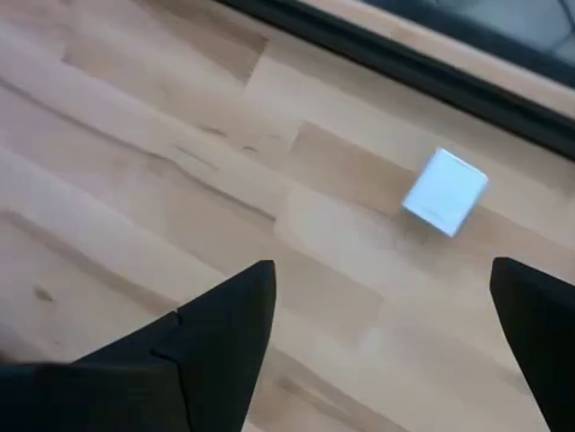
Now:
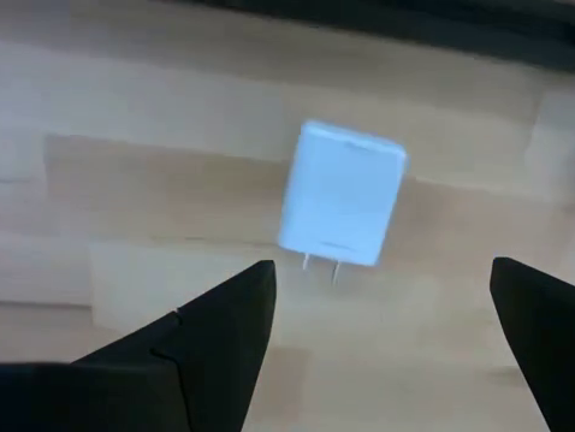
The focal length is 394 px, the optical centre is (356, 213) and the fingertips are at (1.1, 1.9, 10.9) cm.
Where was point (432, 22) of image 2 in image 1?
[521, 120]
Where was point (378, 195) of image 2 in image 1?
[466, 194]
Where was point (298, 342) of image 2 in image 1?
[380, 287]
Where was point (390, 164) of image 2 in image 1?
[478, 179]
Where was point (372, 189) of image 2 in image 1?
[464, 190]
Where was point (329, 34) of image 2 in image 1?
[460, 113]
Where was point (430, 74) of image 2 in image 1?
[513, 149]
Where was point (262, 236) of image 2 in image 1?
[387, 209]
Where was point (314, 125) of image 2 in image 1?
[442, 152]
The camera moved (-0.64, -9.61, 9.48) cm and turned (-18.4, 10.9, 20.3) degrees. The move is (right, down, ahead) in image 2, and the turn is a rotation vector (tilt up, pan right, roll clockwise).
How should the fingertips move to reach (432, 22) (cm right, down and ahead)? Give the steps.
Same point in image 1: (521, 120)
Lens distortion: small
Without the rotation = (521, 120) rotated by (18.4, -10.9, -20.3) degrees = (389, -65)
Disparity in y = -65 − 22 = -87 px
Pixels from centre = -65 − 213 = -278 px
Depth = (focal length × move down − pixels from centre × move ahead) ÷ disparity = (394 × (-9.61) − (-278) × 9.48) ÷ (-87) = (-3786.34 − (-2635.44)) ÷ (-87) = -1150.9 ÷ (-87) = 13.2 cm
Right of the camera = (x − centre x) × depth ÷ focal length = (432 − 356) × 13.2 ÷ 394 = 2.5 cm
Down from the camera = (y − centre y) × depth ÷ focal length = (22 − 213) × 13.2 ÷ 394 = -6.4 cm
From the fingertips = (right, down, depth) − fingertips = (2.5, -6.4, 13.2) − (1.1, 1.9, 10.9) = (1.4, -8.3, 2.3) cm
Between the fingers? no
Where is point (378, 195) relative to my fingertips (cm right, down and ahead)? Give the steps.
Same point in image 1: (466, 194)
Lens distortion: small
Without the rotation = (466, 194) rotated by (18.4, -10.9, -20.3) degrees = (358, 39)
Disparity in y = 39 − 195 = -156 px
Pixels from centre = 39 − 213 = -174 px
Depth = (focal length × move down − pixels from centre × move ahead) ÷ disparity = (394 × (-9.61) − (-174) × 9.48) ÷ (-156) = (-3786.34 − (-1649.52)) ÷ (-156) = -2136.82 ÷ (-156) = 13.7 cm
Right of the camera = (x − centre x) × depth ÷ focal length = (378 − 356) × 13.7 ÷ 394 = 0.8 cm
Down from the camera = (y − centre y) × depth ÷ focal length = (195 − 213) × 13.7 ÷ 394 = -0.6 cm
From the fingertips = (right, down, depth) − fingertips = (0.8, -0.6, 13.7) − (1.1, 1.9, 10.9) = (-0.3, -2.5, 2.8) cm
Between the fingers? no
